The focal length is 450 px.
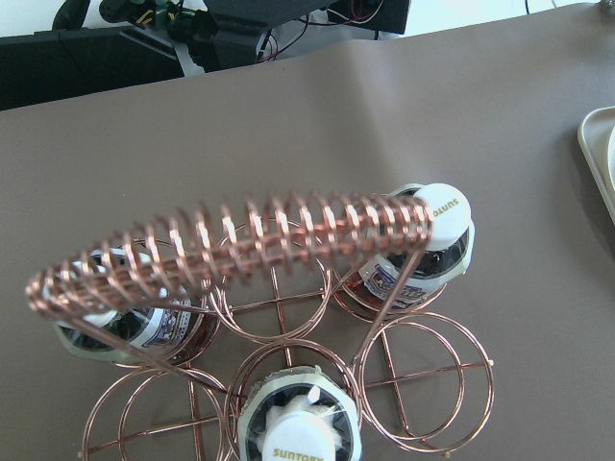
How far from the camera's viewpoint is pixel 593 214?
448mm

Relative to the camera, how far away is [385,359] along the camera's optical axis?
403 mm

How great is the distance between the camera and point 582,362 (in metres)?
0.40

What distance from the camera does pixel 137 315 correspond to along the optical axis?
235 mm

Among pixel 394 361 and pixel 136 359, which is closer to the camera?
pixel 136 359

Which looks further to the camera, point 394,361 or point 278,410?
point 394,361

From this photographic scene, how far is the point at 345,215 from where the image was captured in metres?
0.11

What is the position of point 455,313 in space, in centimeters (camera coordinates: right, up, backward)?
(13.7, -7.5, -41.6)

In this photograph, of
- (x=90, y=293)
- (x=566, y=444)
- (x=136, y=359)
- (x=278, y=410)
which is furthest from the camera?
(x=566, y=444)

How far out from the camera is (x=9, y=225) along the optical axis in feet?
1.42

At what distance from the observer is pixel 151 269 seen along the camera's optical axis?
3.93 inches

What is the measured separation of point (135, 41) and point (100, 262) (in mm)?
426

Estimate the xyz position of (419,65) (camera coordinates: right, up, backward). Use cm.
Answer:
(12.5, 18.8, -50.0)

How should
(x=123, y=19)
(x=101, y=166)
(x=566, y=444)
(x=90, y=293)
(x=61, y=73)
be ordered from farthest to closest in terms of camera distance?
(x=123, y=19), (x=61, y=73), (x=101, y=166), (x=566, y=444), (x=90, y=293)

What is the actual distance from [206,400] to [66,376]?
0.411 ft

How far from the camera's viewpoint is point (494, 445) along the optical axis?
0.38m

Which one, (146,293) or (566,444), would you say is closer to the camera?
(146,293)

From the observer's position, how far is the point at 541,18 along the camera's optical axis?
1.722ft

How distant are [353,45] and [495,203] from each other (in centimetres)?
23.5

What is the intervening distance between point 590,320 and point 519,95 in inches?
9.72

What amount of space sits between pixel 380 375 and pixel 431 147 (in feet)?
0.78

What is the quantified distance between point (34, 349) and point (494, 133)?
496 millimetres

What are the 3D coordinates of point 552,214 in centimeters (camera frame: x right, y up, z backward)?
(24.4, 1.9, -44.7)
